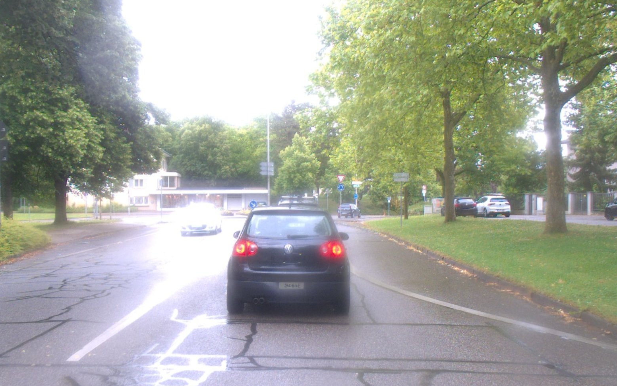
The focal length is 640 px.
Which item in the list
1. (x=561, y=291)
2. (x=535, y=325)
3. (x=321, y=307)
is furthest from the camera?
(x=561, y=291)

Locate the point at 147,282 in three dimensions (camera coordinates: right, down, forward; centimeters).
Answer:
(-320, 168, 1265)

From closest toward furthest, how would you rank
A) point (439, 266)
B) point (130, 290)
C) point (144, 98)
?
point (130, 290) → point (439, 266) → point (144, 98)

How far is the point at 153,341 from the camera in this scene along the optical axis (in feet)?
23.3

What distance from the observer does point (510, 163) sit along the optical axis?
195ft

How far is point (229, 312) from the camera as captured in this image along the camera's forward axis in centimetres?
892

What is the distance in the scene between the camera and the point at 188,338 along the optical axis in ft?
23.8

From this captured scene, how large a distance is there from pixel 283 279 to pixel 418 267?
28.6 feet

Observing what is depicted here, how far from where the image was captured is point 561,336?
25.6ft

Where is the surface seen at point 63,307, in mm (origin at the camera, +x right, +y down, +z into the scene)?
(-3682, 1645, 9569)

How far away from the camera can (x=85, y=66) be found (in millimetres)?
13837

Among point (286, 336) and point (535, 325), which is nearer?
point (286, 336)

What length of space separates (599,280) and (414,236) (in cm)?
1596

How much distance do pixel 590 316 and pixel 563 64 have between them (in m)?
13.8

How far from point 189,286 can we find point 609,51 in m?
7.80

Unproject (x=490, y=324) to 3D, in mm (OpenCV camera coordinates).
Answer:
(2448, 1683, 8635)

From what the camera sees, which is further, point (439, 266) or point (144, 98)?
point (144, 98)

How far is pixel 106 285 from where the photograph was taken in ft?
41.3

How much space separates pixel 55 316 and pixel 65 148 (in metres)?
25.9

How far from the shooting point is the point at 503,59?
24.6m

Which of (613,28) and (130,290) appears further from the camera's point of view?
(130,290)

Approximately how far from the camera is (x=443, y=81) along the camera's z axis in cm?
2995

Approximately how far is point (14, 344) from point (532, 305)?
25.0 ft
